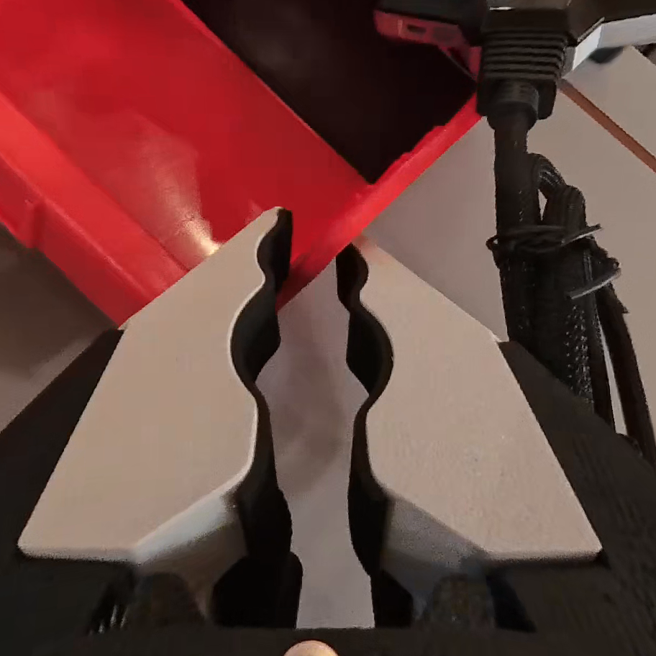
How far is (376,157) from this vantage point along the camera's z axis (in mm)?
258

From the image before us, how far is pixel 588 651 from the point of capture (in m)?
0.059

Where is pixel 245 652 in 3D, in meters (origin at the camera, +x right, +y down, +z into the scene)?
(-0.007, 0.029, 0.055)

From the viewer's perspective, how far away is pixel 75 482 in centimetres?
7.3

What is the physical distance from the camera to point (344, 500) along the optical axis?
20.4cm

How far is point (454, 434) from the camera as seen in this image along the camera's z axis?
0.080 meters

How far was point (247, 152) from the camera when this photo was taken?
0.807 feet

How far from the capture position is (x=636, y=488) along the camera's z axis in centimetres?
7.4

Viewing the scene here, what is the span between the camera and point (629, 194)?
15.52 inches

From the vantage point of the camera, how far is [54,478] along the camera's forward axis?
0.073m
